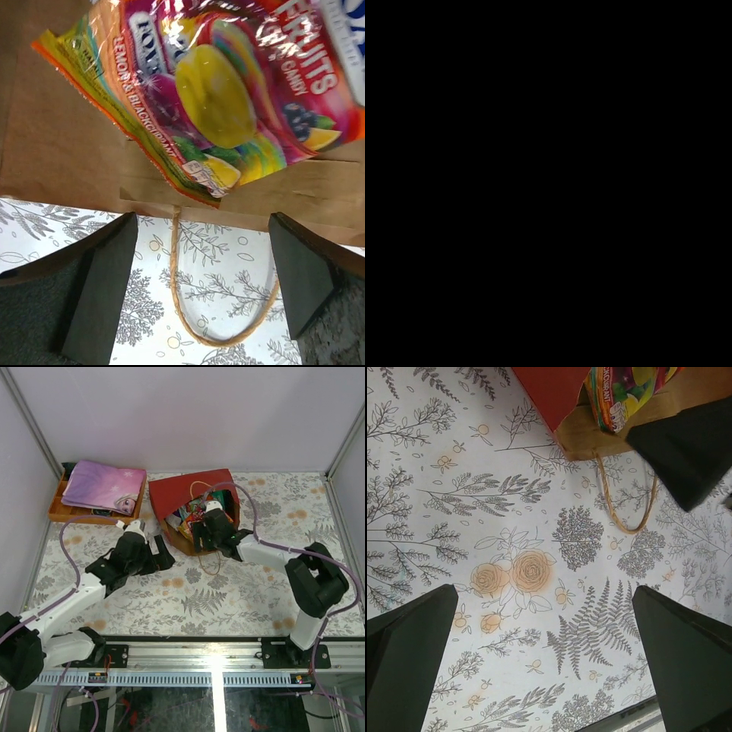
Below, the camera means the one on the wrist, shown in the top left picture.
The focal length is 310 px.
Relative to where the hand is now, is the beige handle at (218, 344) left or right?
right
